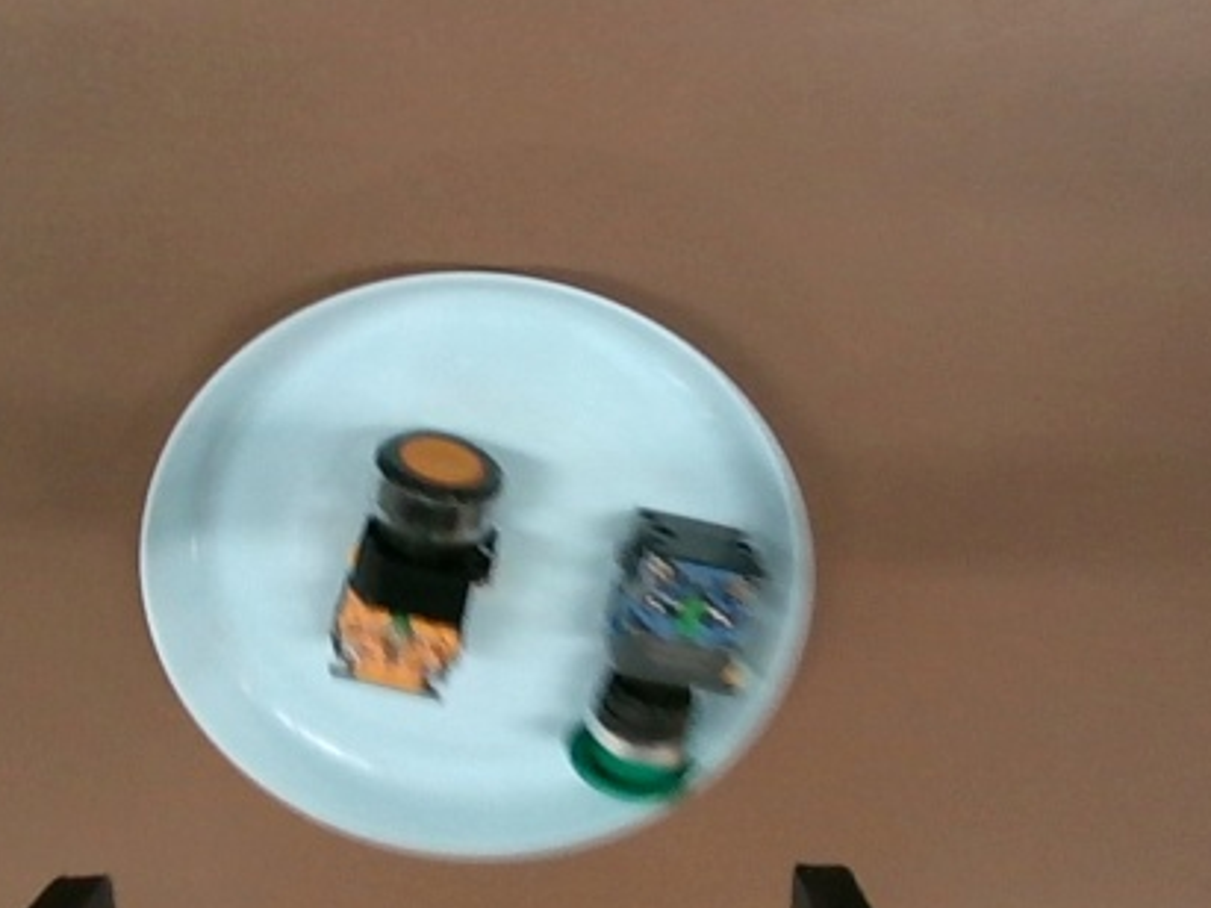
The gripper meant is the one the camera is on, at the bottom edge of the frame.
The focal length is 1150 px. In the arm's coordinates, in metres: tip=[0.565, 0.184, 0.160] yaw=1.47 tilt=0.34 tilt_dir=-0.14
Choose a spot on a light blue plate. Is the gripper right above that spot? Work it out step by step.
Light blue plate: at (605, 417)
Where the gripper would land: (500, 434)
Gap right in the image ≈ 0.030 m
Gap up in the image ≈ 0.005 m
Image right, in the arm's axes = (cos(yaw), sin(yaw)) = (cos(1.47), sin(1.47)) = (0.101, 0.995)
Image up, in the arm's axes = (-sin(yaw), cos(yaw)) = (-0.995, 0.101)
Move = gap right × image right + gap up × image up = 0.030 × (0.101, 0.995) + 0.005 × (-0.995, 0.101) = (-0.002, 0.030) m
New position = tip + move = (0.565, 0.184) + (-0.002, 0.030) = (0.563, 0.214) m
Distance to move = √((-0.002)² + 0.030²) = 0.030 m
Lined up (within 0.02 m)? 0.030 ≥ 0.02, so no
